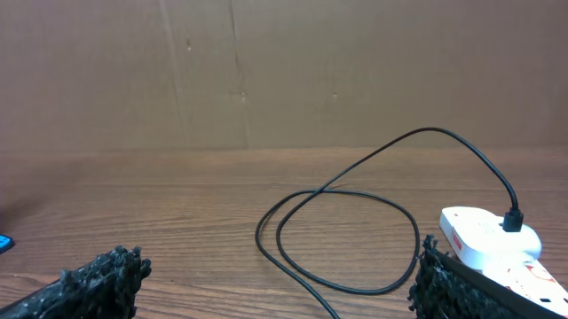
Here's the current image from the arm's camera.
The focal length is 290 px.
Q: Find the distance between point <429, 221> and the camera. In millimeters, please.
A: roughly 385mm
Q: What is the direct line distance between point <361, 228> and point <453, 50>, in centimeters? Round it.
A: roughly 37cm
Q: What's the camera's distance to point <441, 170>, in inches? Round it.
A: roughly 20in
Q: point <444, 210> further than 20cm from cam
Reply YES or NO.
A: YES
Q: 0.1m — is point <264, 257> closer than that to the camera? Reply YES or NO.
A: NO
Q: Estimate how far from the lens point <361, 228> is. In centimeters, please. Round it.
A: roughly 39cm
